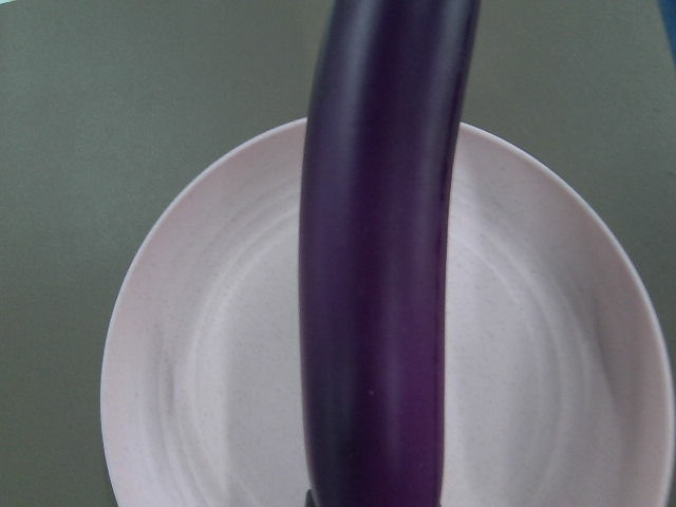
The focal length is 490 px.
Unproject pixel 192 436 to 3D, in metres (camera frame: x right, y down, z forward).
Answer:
(-0.068, 0.084, 0.230)

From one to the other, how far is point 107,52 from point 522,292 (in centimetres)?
27.7

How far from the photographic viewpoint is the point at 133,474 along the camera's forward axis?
21.4 cm

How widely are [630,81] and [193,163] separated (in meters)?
0.222

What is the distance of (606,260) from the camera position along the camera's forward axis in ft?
0.622

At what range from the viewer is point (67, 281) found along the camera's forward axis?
272mm

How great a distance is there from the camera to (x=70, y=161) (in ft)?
0.950

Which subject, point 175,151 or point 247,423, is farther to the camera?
point 175,151

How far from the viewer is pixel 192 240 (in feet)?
0.777

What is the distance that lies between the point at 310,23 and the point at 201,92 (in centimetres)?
7.2

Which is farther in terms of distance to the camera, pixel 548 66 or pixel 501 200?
pixel 548 66

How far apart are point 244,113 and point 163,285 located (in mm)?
104

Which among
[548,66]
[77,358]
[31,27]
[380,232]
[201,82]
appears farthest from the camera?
[31,27]

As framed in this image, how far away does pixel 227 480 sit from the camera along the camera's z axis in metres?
0.223

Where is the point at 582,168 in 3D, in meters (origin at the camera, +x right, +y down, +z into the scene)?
(0.112, -0.040, 0.225)

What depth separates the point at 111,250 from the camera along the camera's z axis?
27.0 centimetres

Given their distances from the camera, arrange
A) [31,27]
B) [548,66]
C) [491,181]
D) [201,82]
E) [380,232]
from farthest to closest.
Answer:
1. [31,27]
2. [201,82]
3. [548,66]
4. [491,181]
5. [380,232]

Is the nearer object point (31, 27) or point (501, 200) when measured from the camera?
point (501, 200)

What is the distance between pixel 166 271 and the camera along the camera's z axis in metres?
0.235

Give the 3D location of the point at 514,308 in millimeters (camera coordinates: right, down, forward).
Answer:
(77, 23, 214)

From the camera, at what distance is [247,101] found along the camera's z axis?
0.272m

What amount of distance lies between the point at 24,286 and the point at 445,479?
24.6 cm

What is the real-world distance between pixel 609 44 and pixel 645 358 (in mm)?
151
